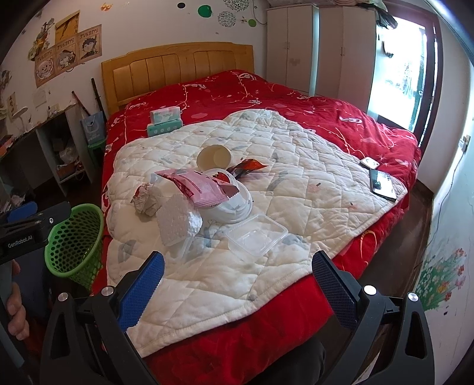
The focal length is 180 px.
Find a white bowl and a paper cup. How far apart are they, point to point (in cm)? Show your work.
White bowl: at (237, 207), depth ≈ 30.5 cm
Paper cup: at (214, 157), depth ≈ 38.4 cm
Gap across the image ≈ 11.5 cm
Depth gap = 38.4 − 30.5 = 7.9 cm
Distance = √(gap across the image² + depth gap²) = √(11.5² + 7.9²) = 14.0 cm
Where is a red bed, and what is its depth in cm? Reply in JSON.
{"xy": [311, 107], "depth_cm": 111.7}
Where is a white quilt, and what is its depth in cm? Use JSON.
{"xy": [296, 189], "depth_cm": 35.0}
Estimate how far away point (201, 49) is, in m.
1.447
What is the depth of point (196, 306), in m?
0.171
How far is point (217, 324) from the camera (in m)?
0.158
